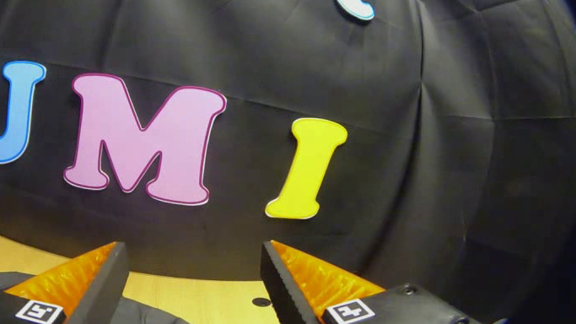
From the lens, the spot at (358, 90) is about 54.8cm away.
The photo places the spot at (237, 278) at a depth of 59.9cm.
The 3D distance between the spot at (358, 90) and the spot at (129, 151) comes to 47.5cm.
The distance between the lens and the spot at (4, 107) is 28.3cm.
